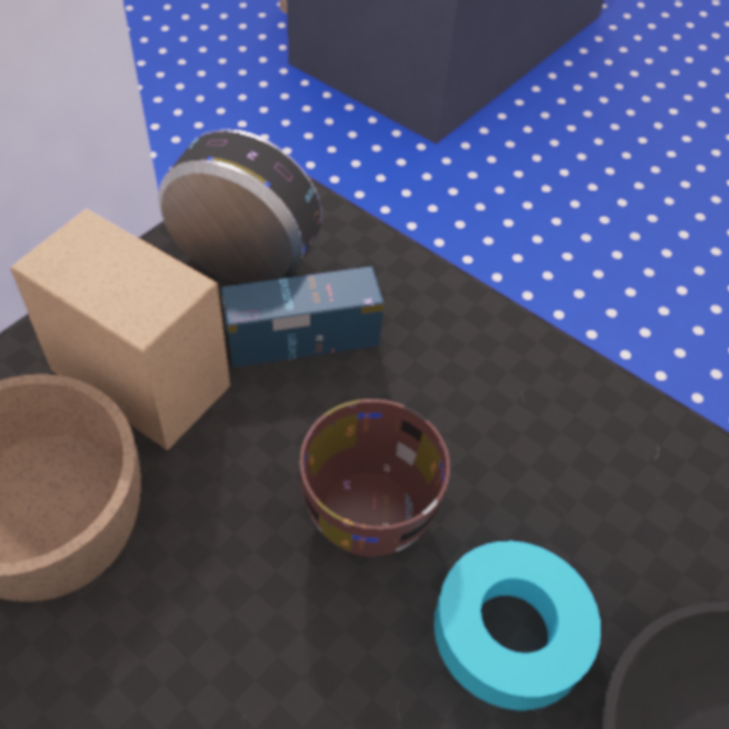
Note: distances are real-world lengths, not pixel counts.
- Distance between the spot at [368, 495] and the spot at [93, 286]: 15.9 cm
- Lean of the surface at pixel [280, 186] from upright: 50 deg
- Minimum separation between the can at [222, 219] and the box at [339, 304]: 1.1 cm
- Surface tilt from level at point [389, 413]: 88 deg
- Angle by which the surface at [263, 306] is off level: 0 deg
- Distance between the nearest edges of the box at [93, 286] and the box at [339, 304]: 1.0 cm
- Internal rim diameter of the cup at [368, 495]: 6.1 cm
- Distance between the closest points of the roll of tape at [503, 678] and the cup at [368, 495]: 1.9 cm
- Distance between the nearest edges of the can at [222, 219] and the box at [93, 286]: 4.5 cm
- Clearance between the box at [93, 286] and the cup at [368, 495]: 6.7 cm
